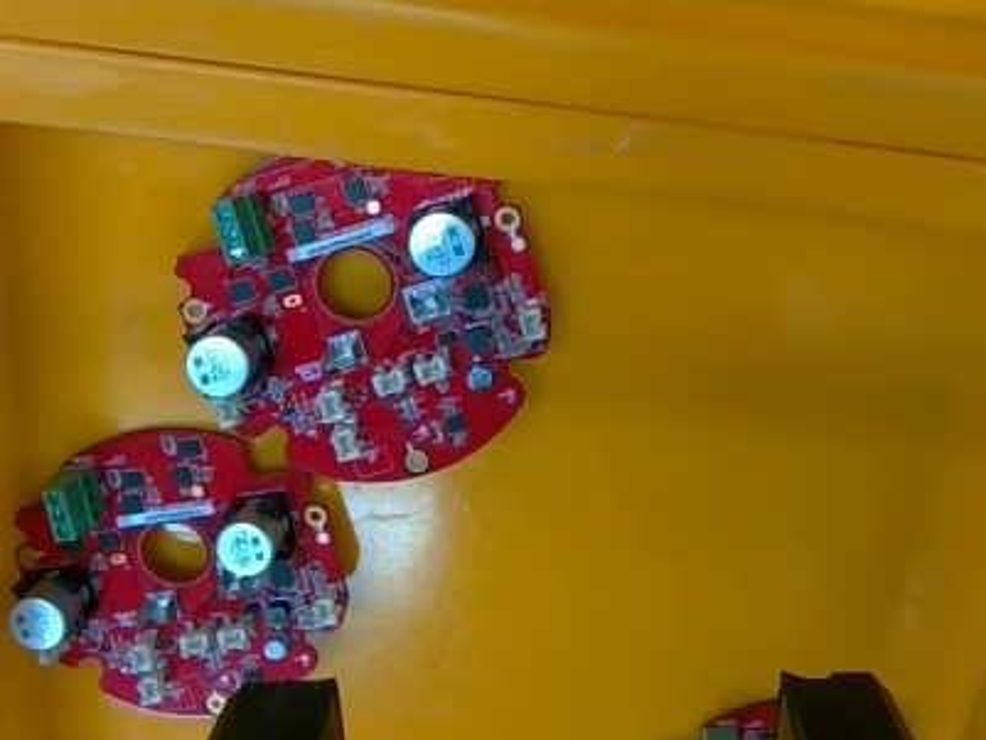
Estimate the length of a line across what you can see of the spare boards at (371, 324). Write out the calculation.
Actual size ≈ 9.4 cm
Edges: (183, 303), (545, 345)
Size in the image = √((545 - 183)² + (345 - 303)²) = 364 px
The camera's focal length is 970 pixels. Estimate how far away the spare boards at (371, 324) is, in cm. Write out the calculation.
Depth = focal length · actual size / size in the image = 970 · 9.4 / 364 = 25.0 cm
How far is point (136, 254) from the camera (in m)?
0.250
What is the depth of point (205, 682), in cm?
28.7
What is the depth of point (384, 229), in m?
0.244
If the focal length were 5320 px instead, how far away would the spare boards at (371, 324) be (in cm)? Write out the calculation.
Depth = focal length · actual size / size in the image = 5320 · 9.4 / 364 = 137.4 cm
